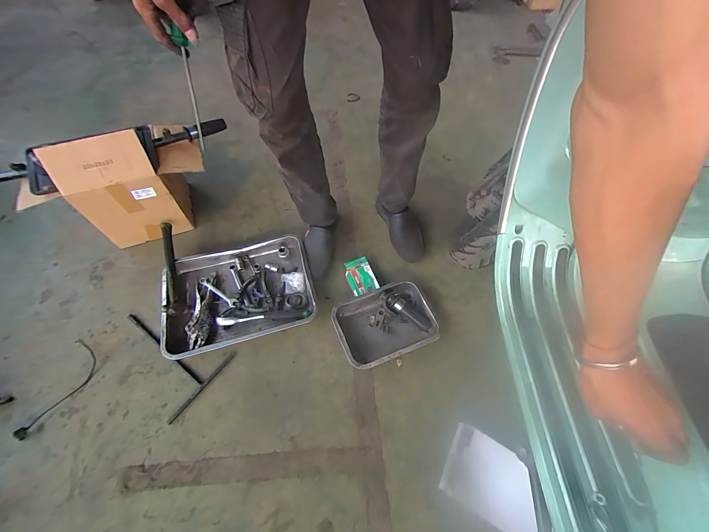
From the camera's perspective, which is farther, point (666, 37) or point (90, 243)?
point (90, 243)

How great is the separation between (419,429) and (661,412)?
48.7 centimetres

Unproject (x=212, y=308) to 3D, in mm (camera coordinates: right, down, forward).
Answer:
(-396, 118, 849)

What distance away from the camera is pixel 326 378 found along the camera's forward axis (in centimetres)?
75.5

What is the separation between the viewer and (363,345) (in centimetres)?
79.8

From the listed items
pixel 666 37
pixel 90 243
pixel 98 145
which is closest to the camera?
pixel 666 37

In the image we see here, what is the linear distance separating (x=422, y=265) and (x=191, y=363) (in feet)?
2.281

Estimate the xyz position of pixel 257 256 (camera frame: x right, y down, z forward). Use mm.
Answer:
(-293, -29, 921)

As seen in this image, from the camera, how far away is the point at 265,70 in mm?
487

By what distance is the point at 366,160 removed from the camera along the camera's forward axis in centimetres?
118.7

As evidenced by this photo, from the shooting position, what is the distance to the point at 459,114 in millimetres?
1345

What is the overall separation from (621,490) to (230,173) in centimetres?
121.8

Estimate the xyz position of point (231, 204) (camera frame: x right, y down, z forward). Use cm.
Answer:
(-41.5, -20.7, 103.1)

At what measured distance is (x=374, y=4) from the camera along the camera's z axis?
0.517 m

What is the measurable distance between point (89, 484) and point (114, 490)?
64mm

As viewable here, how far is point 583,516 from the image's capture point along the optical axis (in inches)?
13.19

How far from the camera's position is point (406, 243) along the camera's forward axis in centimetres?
94.5

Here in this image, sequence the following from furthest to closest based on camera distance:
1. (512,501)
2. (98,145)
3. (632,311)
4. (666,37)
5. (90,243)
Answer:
(90,243) > (98,145) > (512,501) > (632,311) > (666,37)

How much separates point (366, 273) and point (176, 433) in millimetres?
603

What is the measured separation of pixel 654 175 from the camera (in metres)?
0.209

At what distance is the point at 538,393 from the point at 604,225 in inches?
10.46

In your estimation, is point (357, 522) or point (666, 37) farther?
point (357, 522)

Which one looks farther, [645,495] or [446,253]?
[446,253]
